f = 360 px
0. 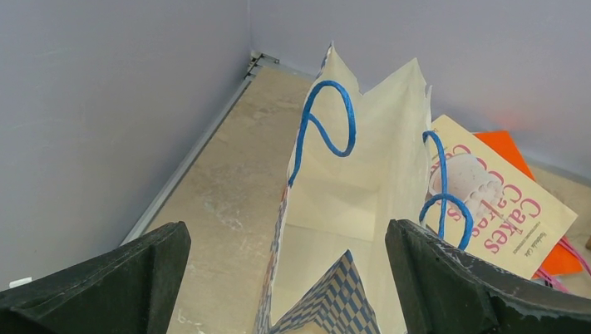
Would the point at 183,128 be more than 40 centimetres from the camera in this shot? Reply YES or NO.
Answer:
YES
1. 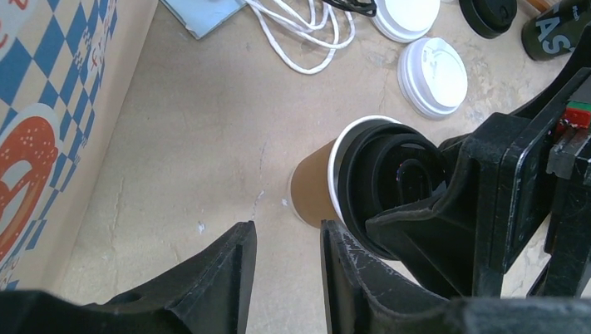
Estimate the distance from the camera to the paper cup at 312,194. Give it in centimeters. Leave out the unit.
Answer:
25.5
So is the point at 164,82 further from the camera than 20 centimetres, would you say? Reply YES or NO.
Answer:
YES
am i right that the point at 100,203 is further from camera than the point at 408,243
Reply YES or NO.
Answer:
YES
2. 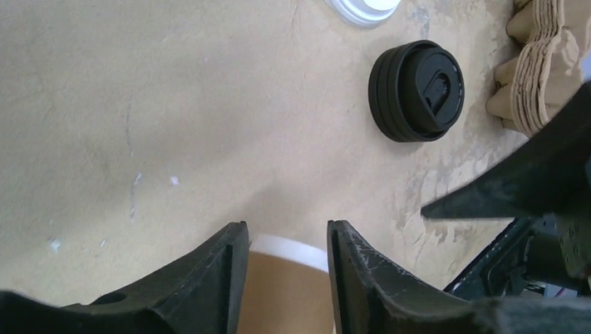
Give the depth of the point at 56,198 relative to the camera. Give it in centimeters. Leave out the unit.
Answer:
19.7
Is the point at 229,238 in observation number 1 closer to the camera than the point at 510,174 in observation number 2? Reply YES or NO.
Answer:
YES
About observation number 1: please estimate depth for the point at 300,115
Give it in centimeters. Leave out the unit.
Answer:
32.2
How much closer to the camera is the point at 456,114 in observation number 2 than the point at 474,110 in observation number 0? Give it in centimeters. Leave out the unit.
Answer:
32.6
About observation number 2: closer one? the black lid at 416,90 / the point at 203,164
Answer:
point at 203,164
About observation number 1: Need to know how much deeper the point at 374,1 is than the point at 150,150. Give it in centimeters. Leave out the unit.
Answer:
9.0
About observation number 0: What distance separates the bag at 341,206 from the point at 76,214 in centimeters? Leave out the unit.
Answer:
36.3
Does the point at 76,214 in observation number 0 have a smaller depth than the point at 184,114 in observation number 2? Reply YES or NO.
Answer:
NO
